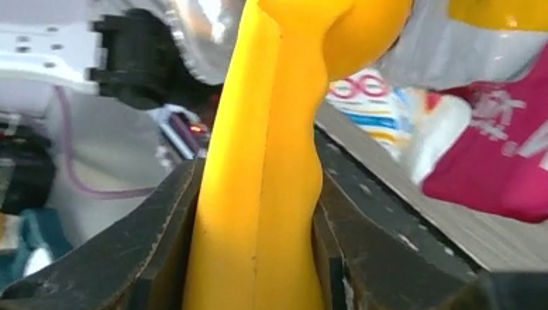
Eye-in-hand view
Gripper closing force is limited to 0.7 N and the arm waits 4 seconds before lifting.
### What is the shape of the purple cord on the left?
It is thin and bends in a curve.

### What is the depth value of pixel (247, 250) (inches)?
4.0 inches

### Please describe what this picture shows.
A close-up of a long, smooth yellow object between dark gripper fingers, with a white and black device, a purple cord and some colourful packets blurred behind it.

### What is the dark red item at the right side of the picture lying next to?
It is next to a white packet or wrapper with colourful printing.

### Is it the case that pixel (521, 240) is closer to the camera than the spot at (295, 78)?
No

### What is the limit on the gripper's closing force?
0.7 N

